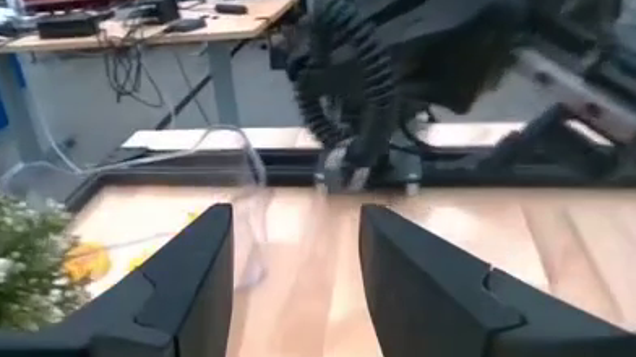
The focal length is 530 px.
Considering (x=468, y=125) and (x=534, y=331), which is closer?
(x=534, y=331)

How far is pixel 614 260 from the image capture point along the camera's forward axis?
51.6cm

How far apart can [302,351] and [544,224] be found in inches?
11.41

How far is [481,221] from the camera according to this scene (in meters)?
0.581

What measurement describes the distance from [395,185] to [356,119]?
17.76 inches

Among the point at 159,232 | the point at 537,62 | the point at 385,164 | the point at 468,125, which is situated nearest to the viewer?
the point at 537,62

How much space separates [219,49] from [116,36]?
1.480 feet

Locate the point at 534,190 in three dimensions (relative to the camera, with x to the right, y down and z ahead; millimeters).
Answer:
(240, 12, 625)

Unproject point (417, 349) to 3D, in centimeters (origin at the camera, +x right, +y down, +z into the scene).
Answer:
(1.4, 2.5, 8.2)

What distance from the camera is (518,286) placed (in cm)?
7.4

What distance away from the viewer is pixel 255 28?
1.832m

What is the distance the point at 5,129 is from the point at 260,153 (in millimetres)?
3074

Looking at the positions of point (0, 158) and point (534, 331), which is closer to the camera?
point (534, 331)

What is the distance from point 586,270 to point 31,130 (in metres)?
2.897

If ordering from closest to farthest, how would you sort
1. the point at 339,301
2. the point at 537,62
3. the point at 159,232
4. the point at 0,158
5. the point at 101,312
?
the point at 101,312 → the point at 537,62 → the point at 339,301 → the point at 159,232 → the point at 0,158

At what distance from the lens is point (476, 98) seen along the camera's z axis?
22.2cm

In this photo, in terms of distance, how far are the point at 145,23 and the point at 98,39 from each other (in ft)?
0.662

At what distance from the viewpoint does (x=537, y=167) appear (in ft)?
2.089

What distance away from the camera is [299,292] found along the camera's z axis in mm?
498

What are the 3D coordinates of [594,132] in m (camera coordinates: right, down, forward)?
(0.103, -0.018, 0.210)

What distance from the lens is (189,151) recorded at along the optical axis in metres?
0.757

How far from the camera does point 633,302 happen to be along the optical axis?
0.468 metres

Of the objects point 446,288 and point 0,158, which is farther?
point 0,158
